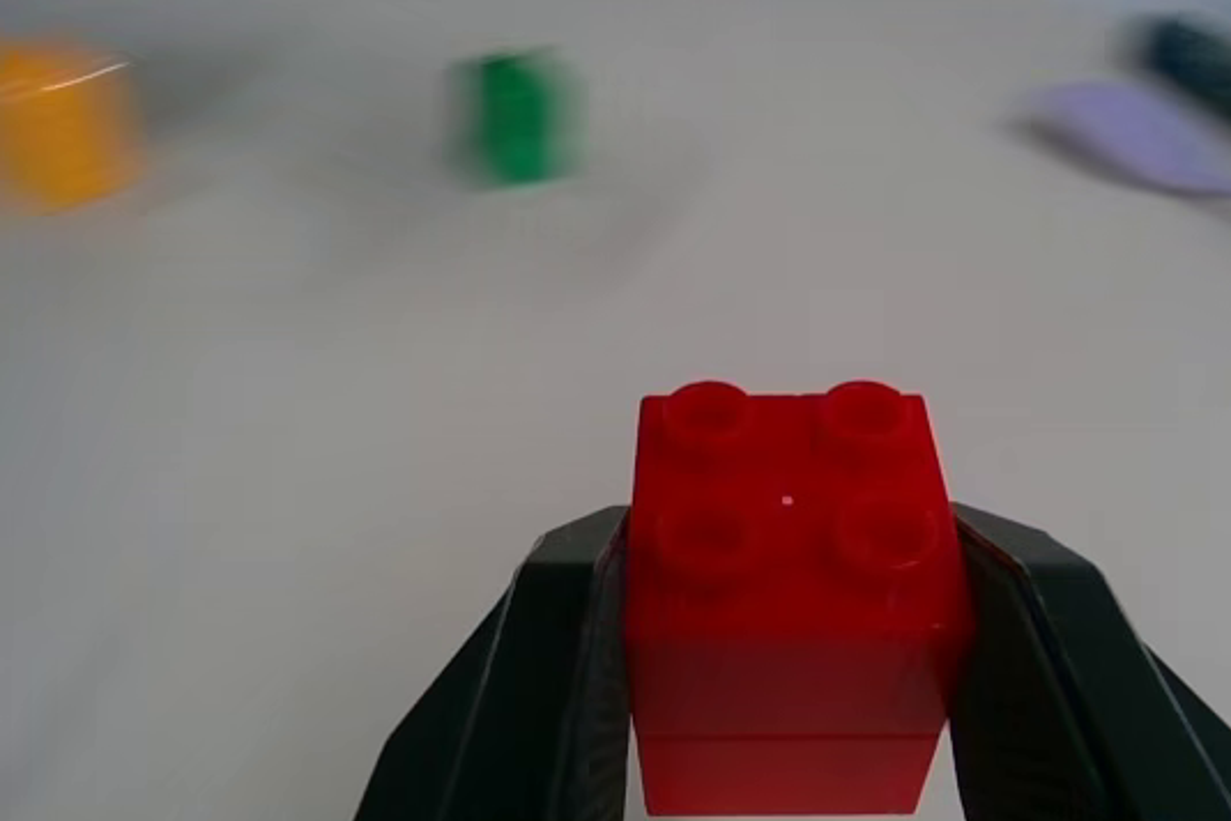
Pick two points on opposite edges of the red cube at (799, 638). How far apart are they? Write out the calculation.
Physical span ≈ 4.7 cm
Edge pixels: (799, 394), (799, 815)
Span in pixels = 815 - 394 = 421 px
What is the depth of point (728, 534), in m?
0.08
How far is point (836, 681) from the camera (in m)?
0.08
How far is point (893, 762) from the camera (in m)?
0.09
